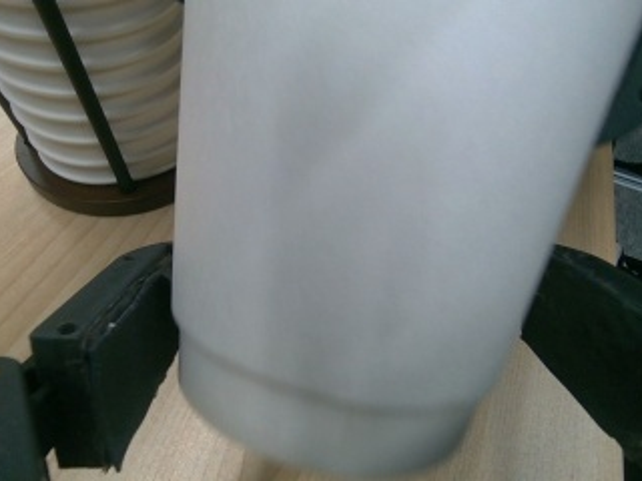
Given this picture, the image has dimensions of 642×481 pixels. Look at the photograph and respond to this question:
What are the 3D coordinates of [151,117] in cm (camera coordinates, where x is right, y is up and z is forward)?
(-7.5, 5.5, 19.0)

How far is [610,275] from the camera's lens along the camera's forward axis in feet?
0.249

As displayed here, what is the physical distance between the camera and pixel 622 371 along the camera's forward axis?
0.069m

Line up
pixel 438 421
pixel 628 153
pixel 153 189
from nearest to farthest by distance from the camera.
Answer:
pixel 438 421 < pixel 153 189 < pixel 628 153

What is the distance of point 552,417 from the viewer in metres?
0.175

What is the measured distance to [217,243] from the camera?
0.221 feet

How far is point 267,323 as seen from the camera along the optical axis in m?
0.074

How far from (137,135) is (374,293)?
168 millimetres

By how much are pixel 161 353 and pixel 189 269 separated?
0.88 inches

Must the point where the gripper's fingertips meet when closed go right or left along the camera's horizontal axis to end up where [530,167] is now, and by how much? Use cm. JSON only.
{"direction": "right", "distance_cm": 2.4}

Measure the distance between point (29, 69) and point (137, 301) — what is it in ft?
0.458

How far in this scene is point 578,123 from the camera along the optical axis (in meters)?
0.068

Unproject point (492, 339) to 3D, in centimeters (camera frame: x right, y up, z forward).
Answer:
(3.1, -1.8, 7.9)

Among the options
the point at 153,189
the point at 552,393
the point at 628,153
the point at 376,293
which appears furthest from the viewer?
the point at 628,153

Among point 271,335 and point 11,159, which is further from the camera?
point 11,159

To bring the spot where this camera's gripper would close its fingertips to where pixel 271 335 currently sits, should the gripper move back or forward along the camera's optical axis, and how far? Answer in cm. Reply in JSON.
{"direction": "back", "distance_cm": 3.9}

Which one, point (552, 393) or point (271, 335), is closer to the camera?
point (271, 335)

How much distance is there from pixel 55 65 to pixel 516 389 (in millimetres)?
220

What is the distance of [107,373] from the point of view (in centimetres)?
6.4

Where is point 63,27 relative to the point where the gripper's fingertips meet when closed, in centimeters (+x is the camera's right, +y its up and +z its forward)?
(-9.2, 7.9, 2.8)

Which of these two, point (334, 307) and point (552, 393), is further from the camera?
point (552, 393)

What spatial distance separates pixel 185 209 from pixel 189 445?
12.1 centimetres

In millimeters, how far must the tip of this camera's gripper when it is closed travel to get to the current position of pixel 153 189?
136

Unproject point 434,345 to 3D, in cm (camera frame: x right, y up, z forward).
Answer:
(1.9, -1.8, 7.4)

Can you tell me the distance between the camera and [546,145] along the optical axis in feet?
0.214

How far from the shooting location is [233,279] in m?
0.075

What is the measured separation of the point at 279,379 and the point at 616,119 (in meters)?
0.077
